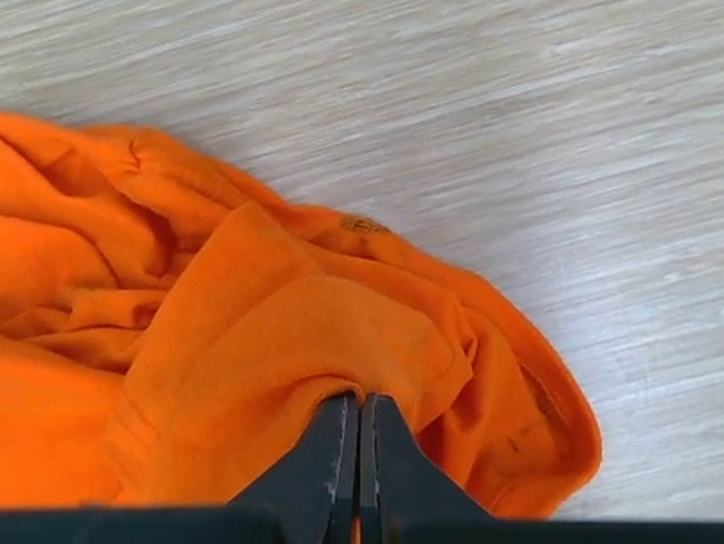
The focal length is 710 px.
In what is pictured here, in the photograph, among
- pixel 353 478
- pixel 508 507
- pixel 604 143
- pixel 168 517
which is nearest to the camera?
pixel 168 517

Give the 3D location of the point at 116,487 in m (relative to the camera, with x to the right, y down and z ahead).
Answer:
(-0.097, 0.085, 0.273)

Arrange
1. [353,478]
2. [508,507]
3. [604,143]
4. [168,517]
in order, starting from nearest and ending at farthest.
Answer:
1. [168,517]
2. [353,478]
3. [508,507]
4. [604,143]

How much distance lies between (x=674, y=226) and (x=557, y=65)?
0.257ft

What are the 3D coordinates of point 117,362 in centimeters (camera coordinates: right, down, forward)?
(-9.0, 3.4, 26.0)

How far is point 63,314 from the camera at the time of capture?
0.905 ft

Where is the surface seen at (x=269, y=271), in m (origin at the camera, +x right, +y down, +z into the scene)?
(-0.029, 0.000, 0.219)

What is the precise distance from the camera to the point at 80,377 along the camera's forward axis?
25.5 cm

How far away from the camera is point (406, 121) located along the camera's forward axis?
285mm

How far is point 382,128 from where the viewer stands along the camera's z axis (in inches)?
11.24

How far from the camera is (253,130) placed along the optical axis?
28.9 cm

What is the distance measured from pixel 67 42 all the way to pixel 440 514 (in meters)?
0.28

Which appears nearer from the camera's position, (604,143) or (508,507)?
(508,507)

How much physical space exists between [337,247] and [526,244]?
76 mm

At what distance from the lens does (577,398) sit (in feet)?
0.85

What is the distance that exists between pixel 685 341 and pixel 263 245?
17.2 cm

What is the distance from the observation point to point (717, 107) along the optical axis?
0.28 metres

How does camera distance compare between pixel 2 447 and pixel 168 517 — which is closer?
pixel 168 517

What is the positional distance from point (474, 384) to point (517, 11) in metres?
0.15

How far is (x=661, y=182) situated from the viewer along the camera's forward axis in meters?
0.28

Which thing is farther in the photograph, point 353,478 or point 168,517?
point 353,478

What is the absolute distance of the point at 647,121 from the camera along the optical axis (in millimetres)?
279

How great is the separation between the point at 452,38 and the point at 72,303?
0.591 feet
